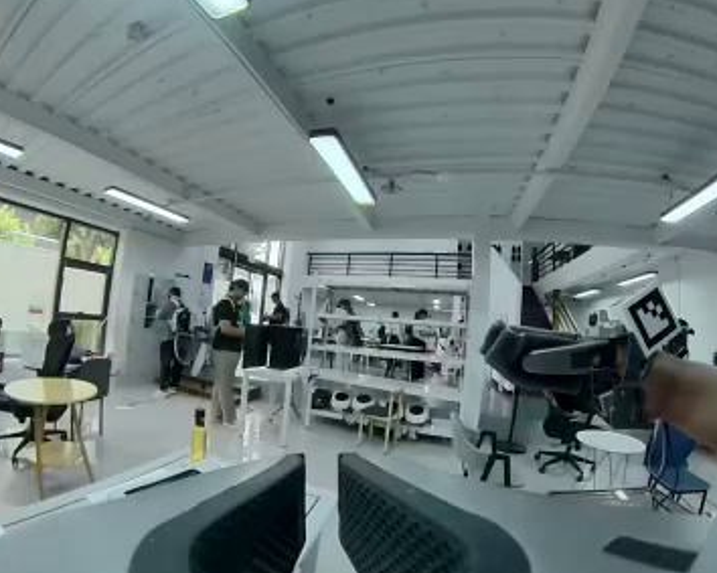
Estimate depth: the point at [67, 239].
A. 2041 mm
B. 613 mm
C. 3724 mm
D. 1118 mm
C.
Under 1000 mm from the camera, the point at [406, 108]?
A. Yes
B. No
B.
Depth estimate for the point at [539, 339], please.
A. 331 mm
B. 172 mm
A.
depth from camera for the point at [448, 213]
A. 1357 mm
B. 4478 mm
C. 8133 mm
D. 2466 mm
B.
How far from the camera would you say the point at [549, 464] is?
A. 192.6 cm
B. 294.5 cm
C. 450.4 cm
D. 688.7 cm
B.
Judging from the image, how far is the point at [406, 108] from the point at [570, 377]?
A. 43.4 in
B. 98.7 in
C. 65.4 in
B.
